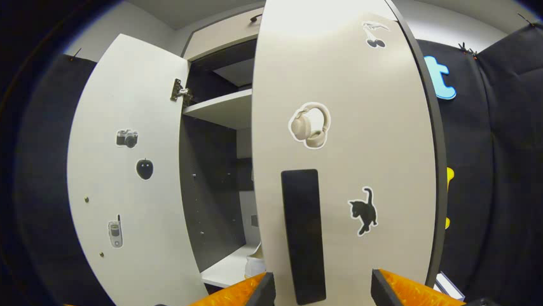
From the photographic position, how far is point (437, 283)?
0.937 ft

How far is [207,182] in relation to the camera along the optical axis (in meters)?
0.527

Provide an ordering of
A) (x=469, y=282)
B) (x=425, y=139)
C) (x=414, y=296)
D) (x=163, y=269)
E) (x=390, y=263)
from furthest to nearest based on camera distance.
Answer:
1. (x=469, y=282)
2. (x=163, y=269)
3. (x=425, y=139)
4. (x=390, y=263)
5. (x=414, y=296)

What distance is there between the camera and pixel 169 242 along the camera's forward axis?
1.125 ft

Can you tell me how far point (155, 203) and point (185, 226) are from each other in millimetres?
103

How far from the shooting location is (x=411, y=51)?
0.839ft

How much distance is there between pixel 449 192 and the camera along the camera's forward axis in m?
0.549

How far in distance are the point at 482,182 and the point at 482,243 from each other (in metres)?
0.349

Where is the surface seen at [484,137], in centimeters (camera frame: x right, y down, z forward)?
(91.2, -13.7, 52.2)

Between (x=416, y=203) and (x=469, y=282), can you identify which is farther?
(x=469, y=282)

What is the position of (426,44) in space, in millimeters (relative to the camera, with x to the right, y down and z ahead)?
(717, -699, 672)

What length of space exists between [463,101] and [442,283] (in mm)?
854

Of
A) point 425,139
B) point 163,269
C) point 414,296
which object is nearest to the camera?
point 414,296

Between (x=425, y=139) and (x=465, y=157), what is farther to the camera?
(x=465, y=157)

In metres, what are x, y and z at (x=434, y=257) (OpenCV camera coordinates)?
(0.252, 0.184, 0.201)

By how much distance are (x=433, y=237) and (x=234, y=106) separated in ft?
1.613

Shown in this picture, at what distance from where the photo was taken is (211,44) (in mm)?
412

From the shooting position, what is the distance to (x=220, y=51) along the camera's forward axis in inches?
16.70

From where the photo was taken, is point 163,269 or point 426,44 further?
point 426,44

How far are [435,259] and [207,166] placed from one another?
567 mm

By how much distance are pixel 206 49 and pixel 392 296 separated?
560 mm

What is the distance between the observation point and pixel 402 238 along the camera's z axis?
21.1 centimetres

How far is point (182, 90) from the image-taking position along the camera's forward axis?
0.426 meters
